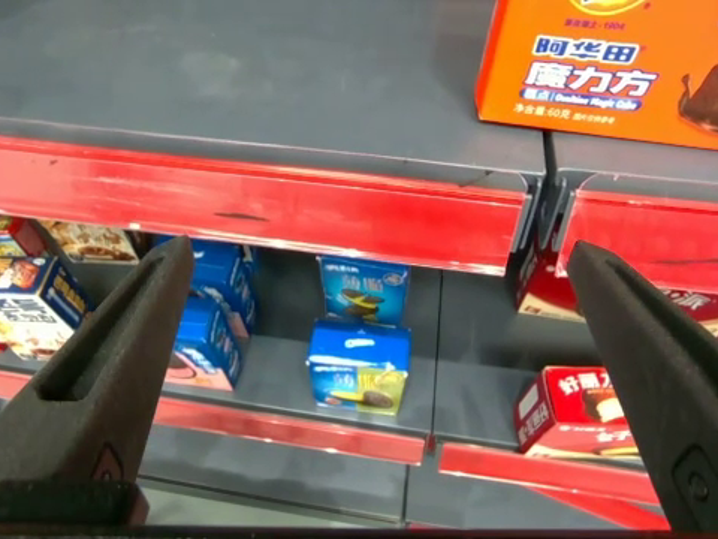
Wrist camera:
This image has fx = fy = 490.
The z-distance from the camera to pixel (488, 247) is 22cm.
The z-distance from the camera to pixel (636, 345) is 10cm.
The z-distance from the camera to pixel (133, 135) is 23cm.
